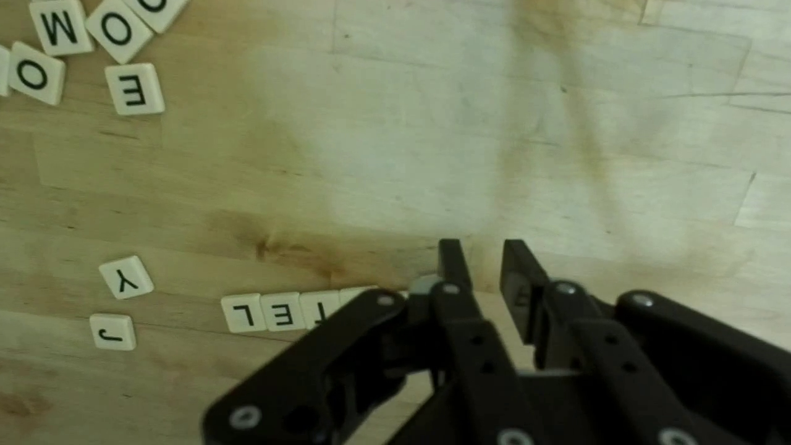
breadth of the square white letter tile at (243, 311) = 1.9 cm
